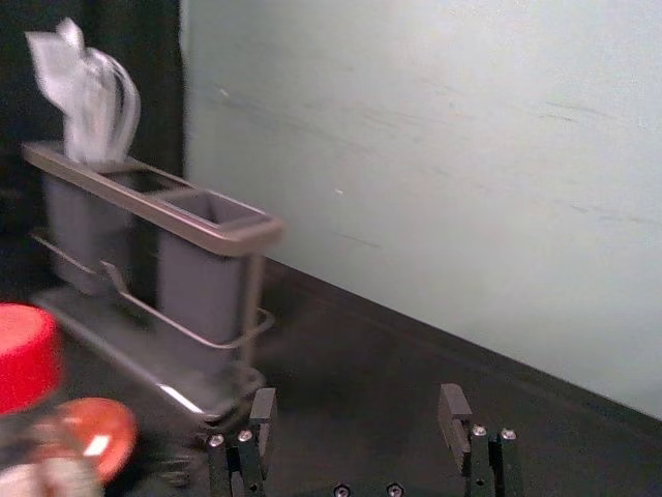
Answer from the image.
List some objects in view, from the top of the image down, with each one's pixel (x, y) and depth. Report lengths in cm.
- gray utensil holder: [84, 227]; 33.3 cm
- gray utensil holder: [201, 290]; 27.7 cm
- orange round object: [106, 431]; 26.1 cm

